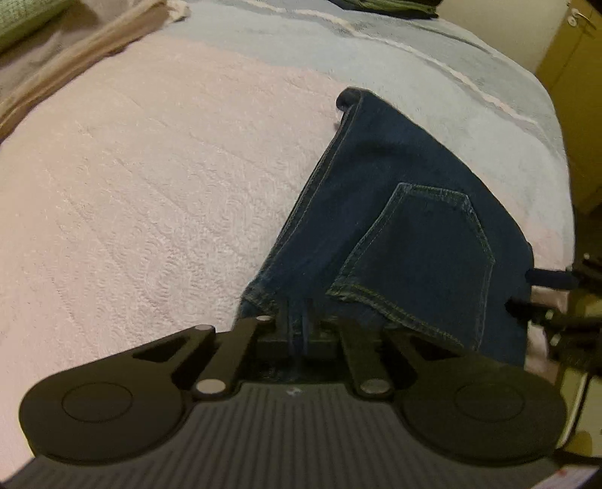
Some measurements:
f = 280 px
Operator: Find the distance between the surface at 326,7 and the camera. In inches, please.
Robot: Around 21.0 inches.
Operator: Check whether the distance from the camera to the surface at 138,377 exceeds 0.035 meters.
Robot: Yep
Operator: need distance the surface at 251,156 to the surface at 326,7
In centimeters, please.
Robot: 58.9 centimeters
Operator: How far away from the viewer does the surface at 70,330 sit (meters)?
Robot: It's 0.173 meters away.
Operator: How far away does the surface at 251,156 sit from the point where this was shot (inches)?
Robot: Maybe 10.5 inches.
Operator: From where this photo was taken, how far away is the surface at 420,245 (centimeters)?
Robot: I'd say 20.3 centimeters.
